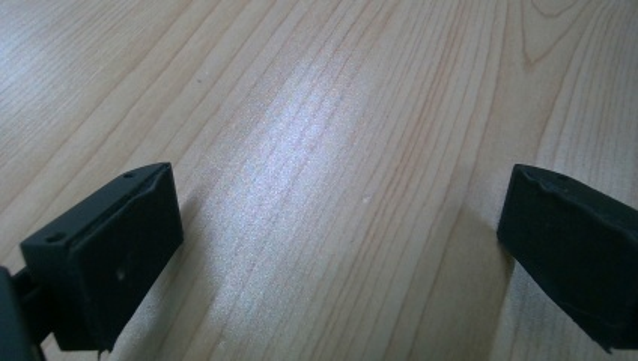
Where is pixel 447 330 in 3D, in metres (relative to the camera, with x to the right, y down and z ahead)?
(0.035, 0.040, 0.087)

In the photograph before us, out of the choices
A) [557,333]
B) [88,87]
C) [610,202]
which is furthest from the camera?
[88,87]

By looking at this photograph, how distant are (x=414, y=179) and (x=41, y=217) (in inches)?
4.52

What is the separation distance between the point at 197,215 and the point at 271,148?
0.103ft

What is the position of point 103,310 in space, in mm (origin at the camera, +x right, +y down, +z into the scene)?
(-39, 24, 59)

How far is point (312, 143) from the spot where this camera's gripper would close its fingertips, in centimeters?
1.9

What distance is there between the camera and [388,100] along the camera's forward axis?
11.6cm

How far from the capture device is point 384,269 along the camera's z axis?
0.09 m

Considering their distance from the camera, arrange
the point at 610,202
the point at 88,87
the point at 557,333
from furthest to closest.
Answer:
the point at 88,87 → the point at 557,333 → the point at 610,202

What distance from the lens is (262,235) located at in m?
0.10

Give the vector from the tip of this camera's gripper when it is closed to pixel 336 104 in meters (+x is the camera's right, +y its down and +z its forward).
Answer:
(-0.004, -0.029, 0.003)

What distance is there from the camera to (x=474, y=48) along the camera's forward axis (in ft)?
0.41

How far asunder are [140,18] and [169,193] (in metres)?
0.09

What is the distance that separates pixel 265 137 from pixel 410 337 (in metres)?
0.07

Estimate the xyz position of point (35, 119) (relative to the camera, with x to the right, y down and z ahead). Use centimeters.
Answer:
(-9.7, -2.1, 11.0)

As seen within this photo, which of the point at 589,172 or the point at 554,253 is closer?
the point at 554,253

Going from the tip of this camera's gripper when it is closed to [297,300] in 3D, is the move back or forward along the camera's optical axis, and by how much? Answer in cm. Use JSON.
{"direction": "back", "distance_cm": 2.2}

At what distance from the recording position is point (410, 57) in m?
0.12

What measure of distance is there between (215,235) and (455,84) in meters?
0.10

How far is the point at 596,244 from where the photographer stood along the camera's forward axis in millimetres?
61

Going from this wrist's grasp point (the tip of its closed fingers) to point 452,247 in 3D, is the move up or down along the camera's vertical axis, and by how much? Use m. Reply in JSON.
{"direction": "down", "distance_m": 0.018}

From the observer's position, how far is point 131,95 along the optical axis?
0.12 metres

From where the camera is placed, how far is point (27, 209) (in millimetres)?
98

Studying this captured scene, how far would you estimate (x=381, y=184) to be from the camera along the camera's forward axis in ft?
0.34

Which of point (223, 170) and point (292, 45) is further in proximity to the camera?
point (292, 45)

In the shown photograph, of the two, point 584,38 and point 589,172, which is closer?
point 589,172

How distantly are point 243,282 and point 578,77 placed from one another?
13.9 cm
